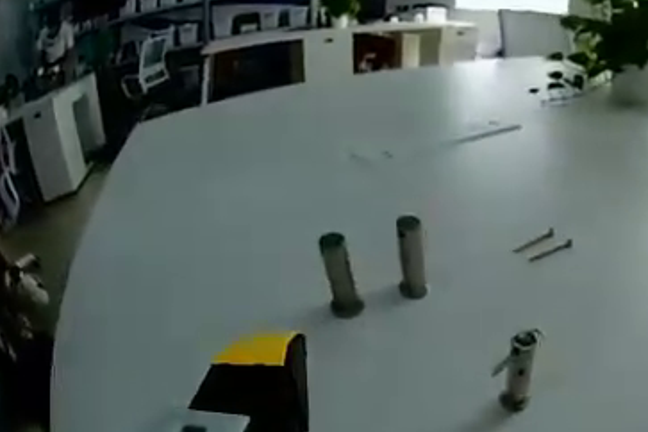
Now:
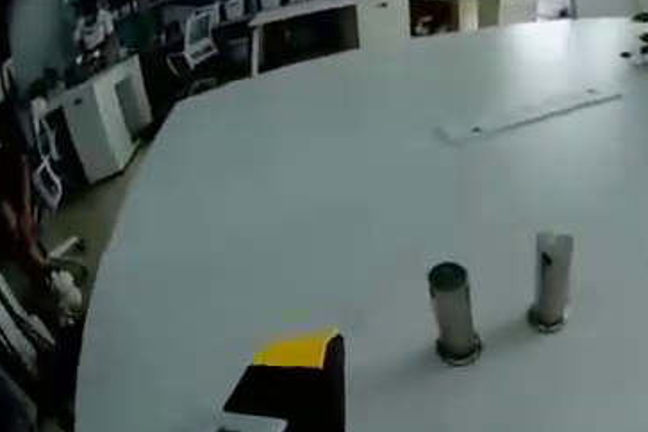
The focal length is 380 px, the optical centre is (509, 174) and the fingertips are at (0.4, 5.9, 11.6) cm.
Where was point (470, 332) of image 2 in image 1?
[353, 292]
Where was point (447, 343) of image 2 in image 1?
[338, 303]
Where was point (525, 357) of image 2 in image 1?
[395, 315]
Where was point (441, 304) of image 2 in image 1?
[330, 269]
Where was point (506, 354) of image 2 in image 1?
[381, 312]
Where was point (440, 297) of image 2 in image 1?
[328, 260]
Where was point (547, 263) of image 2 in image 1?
[405, 239]
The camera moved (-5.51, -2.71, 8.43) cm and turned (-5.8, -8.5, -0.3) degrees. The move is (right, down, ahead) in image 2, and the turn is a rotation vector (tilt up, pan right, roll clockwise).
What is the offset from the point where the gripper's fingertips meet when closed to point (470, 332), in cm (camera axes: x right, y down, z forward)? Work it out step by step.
In image 1: (353, 292)
Lens distortion: noticeable, but triangulation still works here
With the camera's turn undone = (353, 292) rotated by (5.8, 8.5, 0.3) degrees = (418, 246)
Disparity in y = 246 - 332 = -86 px
Pixels from centre = 246 - 174 = 72 px
Depth = (focal length * move down - pixels from centre * move ahead) / disparity = (380 * (-2.71) - 72 * 8.43) / (-86) = (-1029.8 - 606.96) / (-86) = -1636.76 / (-86) = 19.0 cm
Right of the camera: about -2.1 cm
Down from the camera: about 8.5 cm
From the fingertips = (right, down, depth) - fingertips = (-2.1, 8.5, 19.0) - (0.4, 5.9, 11.6) = (-2.5, 2.6, 7.4) cm
If I closed now, would that point be between the fingertips? no
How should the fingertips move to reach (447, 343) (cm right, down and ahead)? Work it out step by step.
In image 1: (338, 303)
Lens distortion: noticeable, but triangulation still works here
With the camera's turn undone = (338, 303) rotated by (5.8, 8.5, 0.3) degrees = (405, 255)
Disparity in y = 255 - 343 = -88 px
Pixels from centre = 255 - 174 = 81 px
Depth = (focal length * move down - pixels from centre * move ahead) / disparity = (380 * (-2.71) - 81 * 8.43) / (-88) = (-1029.8 - 682.83) / (-88) = -1712.63 / (-88) = 19.5 cm
Right of the camera: about -3.4 cm
Down from the camera: about 9.4 cm
From the fingertips = (right, down, depth) - fingertips = (-3.4, 9.4, 19.5) - (0.4, 5.9, 11.6) = (-3.8, 3.5, 7.9) cm
If I closed now, would that point be between the fingertips? no
